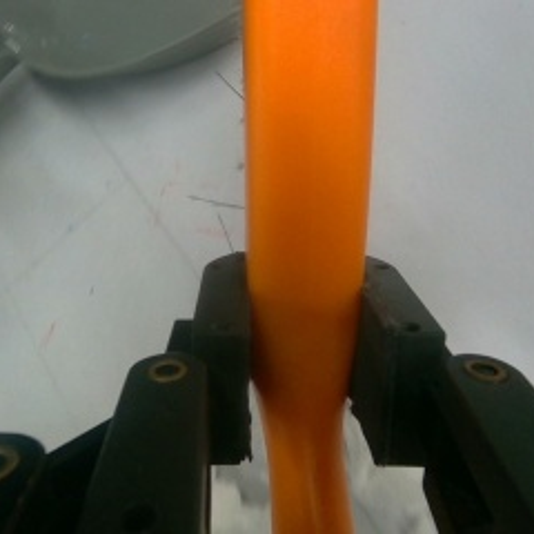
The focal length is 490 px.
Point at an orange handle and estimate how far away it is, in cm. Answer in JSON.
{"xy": [308, 36], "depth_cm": 7.8}
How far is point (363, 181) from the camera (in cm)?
8.6
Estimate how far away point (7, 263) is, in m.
0.271
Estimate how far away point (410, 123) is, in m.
0.213
